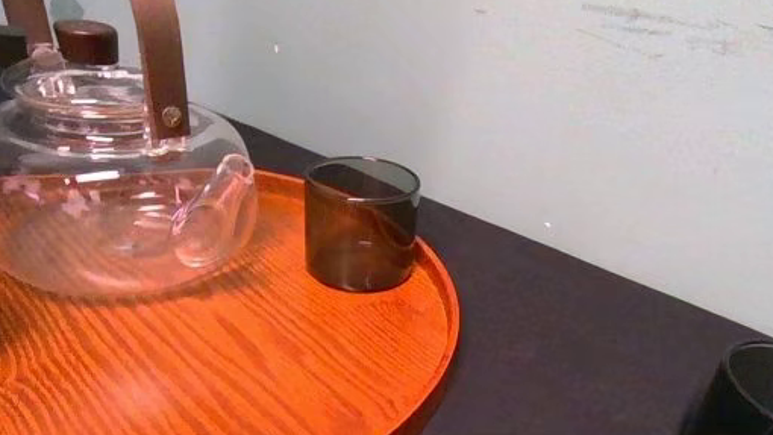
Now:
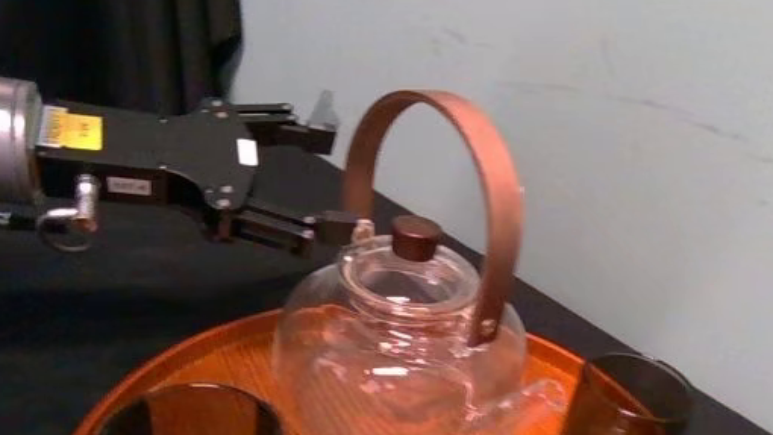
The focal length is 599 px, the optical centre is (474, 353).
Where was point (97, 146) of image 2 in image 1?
out of view
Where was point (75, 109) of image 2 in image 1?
out of view
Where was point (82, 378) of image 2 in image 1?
out of view
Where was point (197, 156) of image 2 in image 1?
out of view
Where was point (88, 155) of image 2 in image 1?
out of view
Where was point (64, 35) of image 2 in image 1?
out of view
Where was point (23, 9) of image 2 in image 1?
out of view
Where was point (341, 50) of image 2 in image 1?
out of view
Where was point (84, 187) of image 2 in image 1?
out of view
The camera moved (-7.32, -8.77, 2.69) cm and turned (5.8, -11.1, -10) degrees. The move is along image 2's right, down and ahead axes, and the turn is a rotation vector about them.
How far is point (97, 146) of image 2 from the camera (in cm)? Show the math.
Same point in image 1: out of view, so can't triangulate
Depth ≈ 27.6 cm
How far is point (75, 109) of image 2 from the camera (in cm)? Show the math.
Same point in image 1: out of view, so can't triangulate
Depth ≈ 28.2 cm
